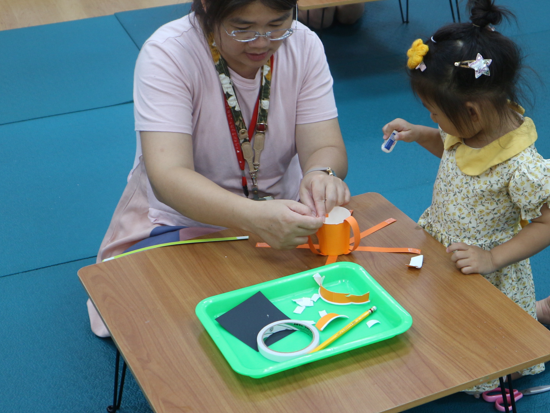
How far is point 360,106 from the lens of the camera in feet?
11.4

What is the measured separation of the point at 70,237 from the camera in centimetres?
266

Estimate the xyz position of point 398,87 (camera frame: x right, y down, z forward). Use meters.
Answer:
(0.64, -0.61, 3.64)

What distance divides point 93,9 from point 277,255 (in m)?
3.71

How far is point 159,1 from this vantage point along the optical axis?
4803 millimetres

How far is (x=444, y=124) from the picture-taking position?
161cm

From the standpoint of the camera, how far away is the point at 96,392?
6.59 feet

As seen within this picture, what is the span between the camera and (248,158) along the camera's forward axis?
1.81 metres

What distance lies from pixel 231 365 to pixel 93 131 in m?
2.34

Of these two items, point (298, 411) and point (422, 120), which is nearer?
point (298, 411)

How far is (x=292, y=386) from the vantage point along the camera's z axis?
1198 mm

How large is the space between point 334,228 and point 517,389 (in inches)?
32.3

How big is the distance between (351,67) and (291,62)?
2173 mm

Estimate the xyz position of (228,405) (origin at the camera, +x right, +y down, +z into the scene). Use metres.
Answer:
(-0.07, 0.32, 1.17)

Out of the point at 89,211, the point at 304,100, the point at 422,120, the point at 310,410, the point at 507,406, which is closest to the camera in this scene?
the point at 310,410

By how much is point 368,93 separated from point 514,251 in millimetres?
2132

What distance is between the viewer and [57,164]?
3.11m

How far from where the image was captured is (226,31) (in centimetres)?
158

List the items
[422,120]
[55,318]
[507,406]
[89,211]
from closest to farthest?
[507,406] → [55,318] → [89,211] → [422,120]

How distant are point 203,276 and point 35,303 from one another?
1082 mm

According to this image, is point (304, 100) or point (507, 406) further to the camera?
point (304, 100)

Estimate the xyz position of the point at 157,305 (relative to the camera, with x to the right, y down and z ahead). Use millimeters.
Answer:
(-225, 191, 1399)

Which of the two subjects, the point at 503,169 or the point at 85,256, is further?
the point at 85,256
